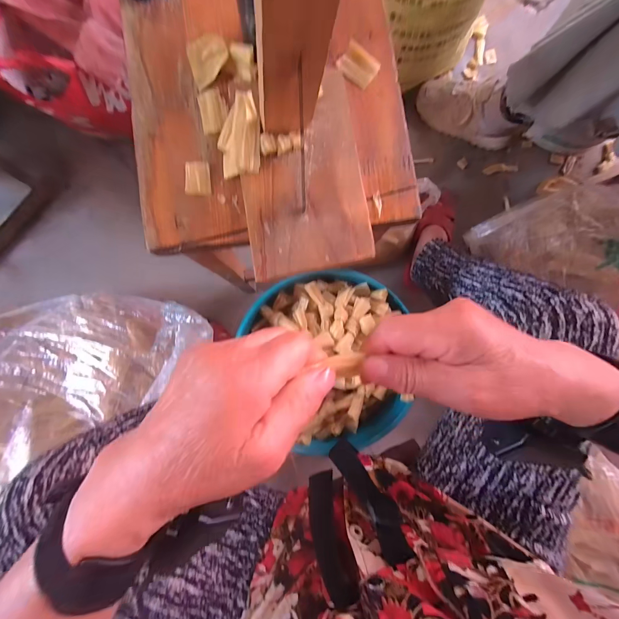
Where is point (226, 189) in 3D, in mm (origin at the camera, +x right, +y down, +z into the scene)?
(-72, -103, 256)

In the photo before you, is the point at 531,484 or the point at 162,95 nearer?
the point at 162,95

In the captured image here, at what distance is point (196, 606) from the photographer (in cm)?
27.5

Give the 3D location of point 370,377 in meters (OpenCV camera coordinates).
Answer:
(0.037, 0.041, 0.179)

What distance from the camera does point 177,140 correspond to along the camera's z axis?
0.257 meters

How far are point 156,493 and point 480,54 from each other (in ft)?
3.444

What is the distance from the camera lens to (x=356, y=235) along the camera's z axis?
0.248 metres

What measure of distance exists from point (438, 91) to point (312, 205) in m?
0.645

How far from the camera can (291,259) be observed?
245 mm

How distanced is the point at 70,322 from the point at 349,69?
1.900 ft

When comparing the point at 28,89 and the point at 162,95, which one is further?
the point at 28,89

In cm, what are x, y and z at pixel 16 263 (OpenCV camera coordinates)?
(-62.8, -9.8, 63.9)

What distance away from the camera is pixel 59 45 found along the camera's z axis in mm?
473

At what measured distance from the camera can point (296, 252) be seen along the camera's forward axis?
0.805ft

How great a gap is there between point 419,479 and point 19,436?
22.54 inches

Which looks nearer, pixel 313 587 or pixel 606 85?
pixel 313 587

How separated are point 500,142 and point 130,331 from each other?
915 mm

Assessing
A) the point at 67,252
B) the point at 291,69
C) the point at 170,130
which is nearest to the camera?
the point at 291,69

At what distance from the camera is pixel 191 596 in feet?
0.900

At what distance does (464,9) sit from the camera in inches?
20.84

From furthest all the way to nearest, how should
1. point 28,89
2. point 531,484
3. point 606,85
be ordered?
point 28,89 → point 606,85 → point 531,484

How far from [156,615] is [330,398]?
0.283 m

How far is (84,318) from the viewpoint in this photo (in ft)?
1.719
